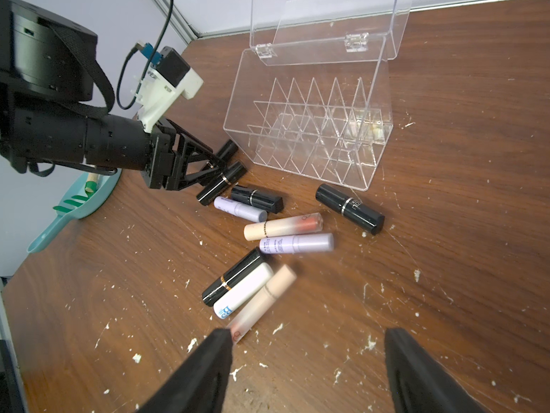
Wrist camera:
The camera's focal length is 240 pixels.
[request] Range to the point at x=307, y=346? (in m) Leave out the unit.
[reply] 0.22
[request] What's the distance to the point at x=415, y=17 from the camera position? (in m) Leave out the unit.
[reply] 0.34
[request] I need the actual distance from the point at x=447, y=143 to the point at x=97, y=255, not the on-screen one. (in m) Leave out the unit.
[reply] 0.56
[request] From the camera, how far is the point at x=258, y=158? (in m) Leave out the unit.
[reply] 0.34
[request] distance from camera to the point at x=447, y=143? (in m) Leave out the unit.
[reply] 0.24
